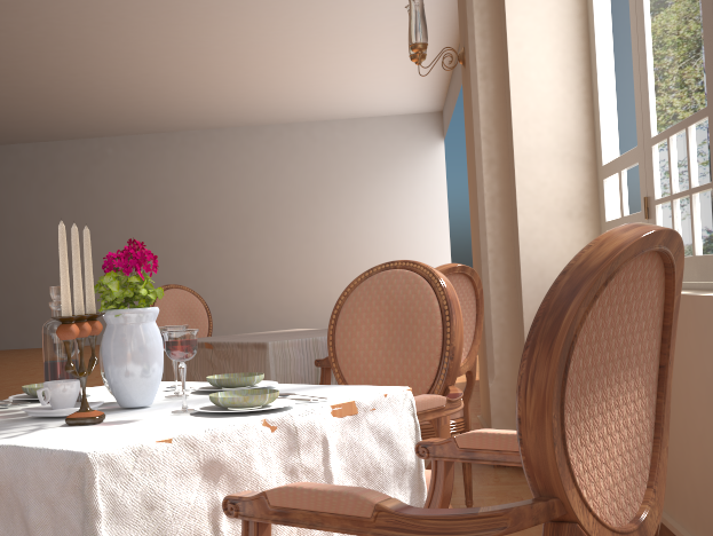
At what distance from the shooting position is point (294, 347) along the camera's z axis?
12.7 ft

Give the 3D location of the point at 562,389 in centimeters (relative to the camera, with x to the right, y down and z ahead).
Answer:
(23, 14, 116)

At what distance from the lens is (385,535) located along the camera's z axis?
3.94ft

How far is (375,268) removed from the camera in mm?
2641

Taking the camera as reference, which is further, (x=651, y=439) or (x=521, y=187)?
(x=521, y=187)

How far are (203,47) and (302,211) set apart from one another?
6634mm

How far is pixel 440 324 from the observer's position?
2455 millimetres

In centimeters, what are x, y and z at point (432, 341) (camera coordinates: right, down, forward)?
(18, 18, 246)

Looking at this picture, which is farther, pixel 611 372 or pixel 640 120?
pixel 640 120

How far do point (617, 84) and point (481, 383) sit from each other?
1.74 m

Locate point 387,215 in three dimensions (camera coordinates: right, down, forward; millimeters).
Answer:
(571, -974, 19139)

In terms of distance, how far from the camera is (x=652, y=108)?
354 centimetres

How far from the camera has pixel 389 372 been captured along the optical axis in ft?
8.29

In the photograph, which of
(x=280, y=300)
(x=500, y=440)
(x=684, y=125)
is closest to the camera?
(x=500, y=440)

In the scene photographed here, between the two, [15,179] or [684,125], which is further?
[15,179]

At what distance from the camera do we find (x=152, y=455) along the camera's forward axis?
1.38m

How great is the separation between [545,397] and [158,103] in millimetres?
15883

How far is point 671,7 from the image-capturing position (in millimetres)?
3251

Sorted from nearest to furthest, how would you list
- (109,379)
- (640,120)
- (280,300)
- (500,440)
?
(500,440) → (109,379) → (640,120) → (280,300)

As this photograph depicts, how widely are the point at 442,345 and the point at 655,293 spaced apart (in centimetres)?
115

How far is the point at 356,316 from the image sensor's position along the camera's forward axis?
102 inches

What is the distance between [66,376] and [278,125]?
17732 millimetres

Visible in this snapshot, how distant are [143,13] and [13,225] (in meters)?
9.59
